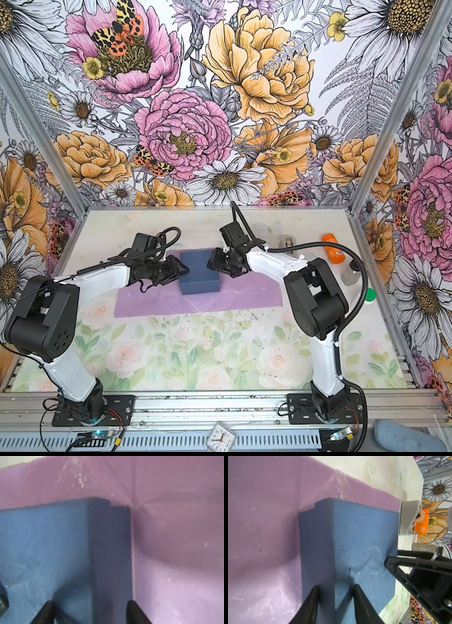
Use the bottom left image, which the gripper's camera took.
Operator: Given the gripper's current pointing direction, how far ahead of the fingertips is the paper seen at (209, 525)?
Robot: 3.2 cm
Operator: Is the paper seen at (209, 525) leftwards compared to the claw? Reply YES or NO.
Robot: NO
